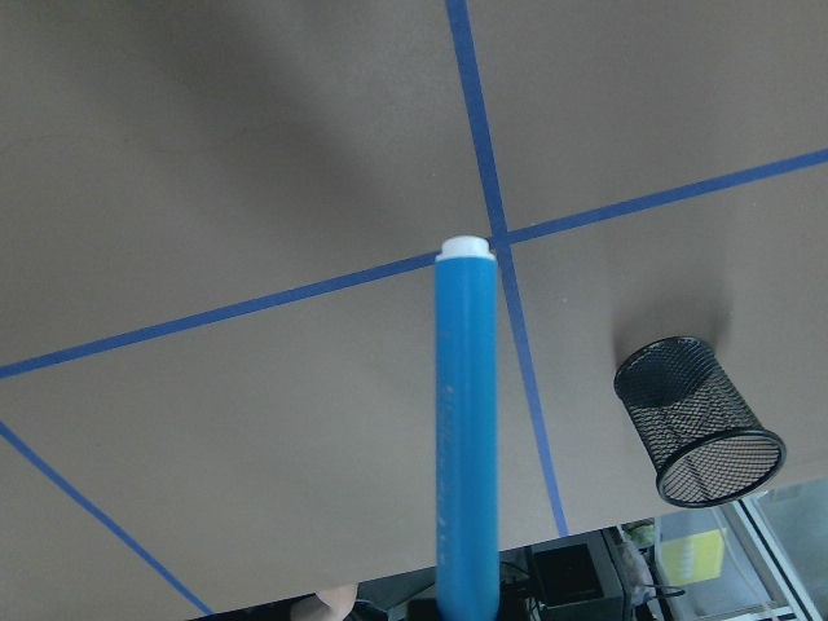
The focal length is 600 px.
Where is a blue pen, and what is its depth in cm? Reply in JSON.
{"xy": [463, 268], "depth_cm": 12.8}
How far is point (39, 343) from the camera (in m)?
0.41
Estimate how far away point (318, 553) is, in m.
0.62
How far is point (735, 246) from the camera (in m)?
0.41
